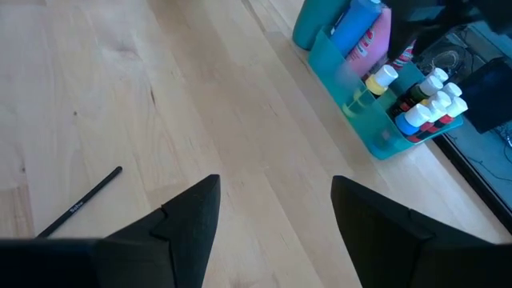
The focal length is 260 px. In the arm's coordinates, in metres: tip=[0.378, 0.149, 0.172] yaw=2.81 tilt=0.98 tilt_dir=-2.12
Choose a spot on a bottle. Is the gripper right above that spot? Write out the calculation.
Bottle: pixel (358, 19)
Where the gripper would land: (207, 260)
Offset right in the picture ≈ 0.182 m
Offset up in the picture ≈ 0.340 m
Picture right, in the arm's axes = (cos(yaw), sin(yaw)) = (cos(2.81), sin(2.81)) = (-0.946, 0.326)
Picture up, in the arm's axes = (-sin(yaw), cos(yaw)) = (-0.326, -0.946)
Move = offset right * picture right + offset up * picture up = 0.182 * (-0.946, 0.326) + 0.340 * (-0.326, -0.946) = (-0.283, -0.262) m
Target = tip + move = (0.378, 0.149) + (-0.283, -0.262) = (0.095, -0.113) m
Distance to move = sqrt((-0.283)^2 + (-0.262)^2) = 0.386 m
Lined up (within 0.02 m)? 0.386 >= 0.02, so no
